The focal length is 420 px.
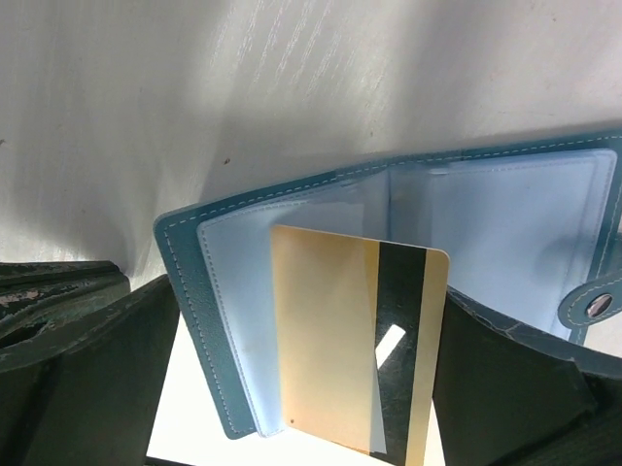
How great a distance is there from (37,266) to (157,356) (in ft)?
0.146

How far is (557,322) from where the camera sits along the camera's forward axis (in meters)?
0.155

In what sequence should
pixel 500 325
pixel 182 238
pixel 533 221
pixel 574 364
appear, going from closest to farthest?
pixel 574 364
pixel 500 325
pixel 182 238
pixel 533 221

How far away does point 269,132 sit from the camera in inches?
5.20

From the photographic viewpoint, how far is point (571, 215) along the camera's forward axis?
143mm

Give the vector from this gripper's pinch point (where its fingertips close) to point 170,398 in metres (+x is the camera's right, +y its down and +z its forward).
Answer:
(-0.060, 0.060, 0.045)

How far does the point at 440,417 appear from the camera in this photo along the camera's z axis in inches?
4.81

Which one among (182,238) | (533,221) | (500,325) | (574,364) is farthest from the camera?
(533,221)

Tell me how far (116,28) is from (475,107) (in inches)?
4.26

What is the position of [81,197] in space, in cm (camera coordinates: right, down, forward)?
(-7.8, -1.2, 13.9)

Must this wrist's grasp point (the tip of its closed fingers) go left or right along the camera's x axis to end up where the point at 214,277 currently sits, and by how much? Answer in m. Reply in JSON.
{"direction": "left", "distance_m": 0.023}

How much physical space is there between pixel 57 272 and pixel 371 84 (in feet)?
0.363

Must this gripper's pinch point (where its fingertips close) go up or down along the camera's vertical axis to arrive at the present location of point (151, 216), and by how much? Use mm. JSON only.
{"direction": "up", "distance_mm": 23}

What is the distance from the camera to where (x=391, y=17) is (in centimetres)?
11.8

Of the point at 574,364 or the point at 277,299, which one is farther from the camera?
the point at 277,299

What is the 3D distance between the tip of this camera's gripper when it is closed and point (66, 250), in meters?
0.083

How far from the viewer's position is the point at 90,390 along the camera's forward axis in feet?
0.279

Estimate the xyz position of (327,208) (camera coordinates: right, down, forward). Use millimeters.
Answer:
(5, -8, 130)

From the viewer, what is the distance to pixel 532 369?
74 mm

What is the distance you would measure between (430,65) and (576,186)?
0.066 m

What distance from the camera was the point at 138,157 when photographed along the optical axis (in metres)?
0.133

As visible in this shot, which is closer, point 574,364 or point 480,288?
point 574,364

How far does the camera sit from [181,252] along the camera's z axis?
11.8cm

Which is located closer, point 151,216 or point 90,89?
point 90,89

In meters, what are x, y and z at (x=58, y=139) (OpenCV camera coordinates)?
(-0.079, -0.029, 0.129)

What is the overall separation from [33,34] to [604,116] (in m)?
0.173

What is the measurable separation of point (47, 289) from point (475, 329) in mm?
115
